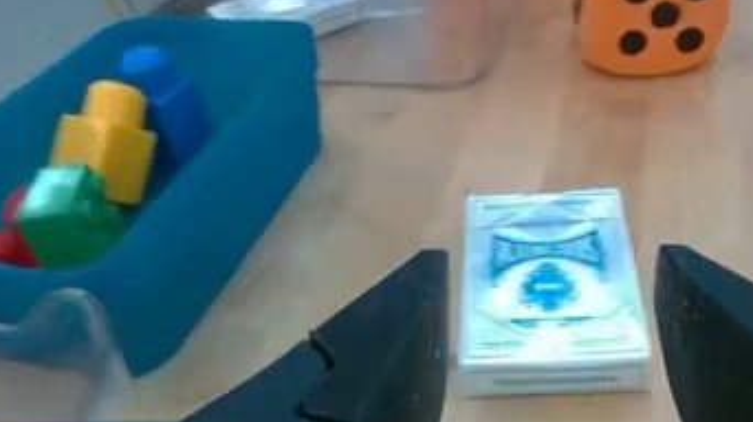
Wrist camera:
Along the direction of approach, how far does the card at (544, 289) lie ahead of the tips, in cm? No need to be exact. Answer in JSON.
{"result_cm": 14}
